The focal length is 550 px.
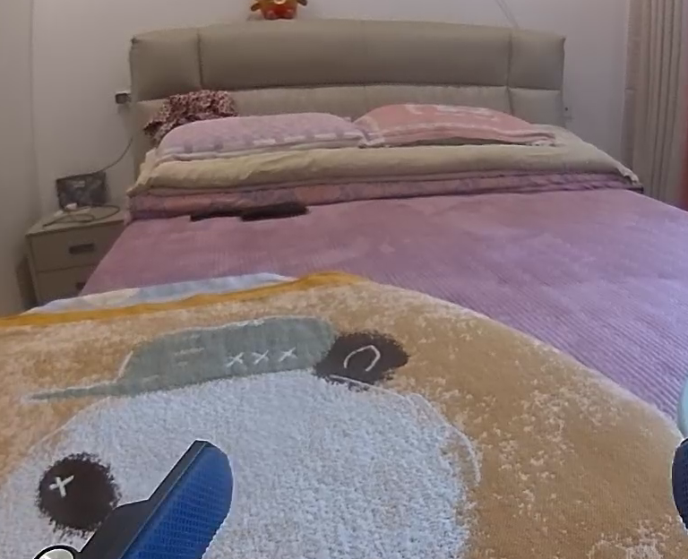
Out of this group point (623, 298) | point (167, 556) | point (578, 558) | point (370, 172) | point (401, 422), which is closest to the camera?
point (167, 556)

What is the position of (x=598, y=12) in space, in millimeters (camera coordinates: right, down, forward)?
(1211, -1363, 2309)

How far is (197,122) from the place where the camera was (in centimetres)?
177.1

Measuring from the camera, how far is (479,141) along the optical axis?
177.3cm

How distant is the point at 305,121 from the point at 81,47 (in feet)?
3.750

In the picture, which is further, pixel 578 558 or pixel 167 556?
pixel 578 558

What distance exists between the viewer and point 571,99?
2432 millimetres

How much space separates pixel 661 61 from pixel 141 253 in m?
2.294

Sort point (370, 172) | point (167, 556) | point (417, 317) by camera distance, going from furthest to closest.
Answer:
point (370, 172)
point (417, 317)
point (167, 556)

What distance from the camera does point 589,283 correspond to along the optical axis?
0.946 m

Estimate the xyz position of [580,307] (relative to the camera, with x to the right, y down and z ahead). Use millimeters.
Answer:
(385, 46, 841)

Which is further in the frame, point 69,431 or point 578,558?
point 69,431

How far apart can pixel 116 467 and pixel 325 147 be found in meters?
1.528

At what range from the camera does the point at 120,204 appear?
225.1 centimetres

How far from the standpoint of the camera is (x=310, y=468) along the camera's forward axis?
0.241 meters

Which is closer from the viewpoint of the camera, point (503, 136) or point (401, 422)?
point (401, 422)

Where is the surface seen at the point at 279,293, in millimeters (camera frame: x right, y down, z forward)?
(-50, 10, 419)

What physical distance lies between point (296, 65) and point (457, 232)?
45.00 inches

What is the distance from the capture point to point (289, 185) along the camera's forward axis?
5.223 ft

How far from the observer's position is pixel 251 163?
5.264ft

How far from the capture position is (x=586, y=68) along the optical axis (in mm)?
2395

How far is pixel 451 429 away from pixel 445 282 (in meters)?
0.732

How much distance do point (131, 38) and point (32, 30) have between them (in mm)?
529
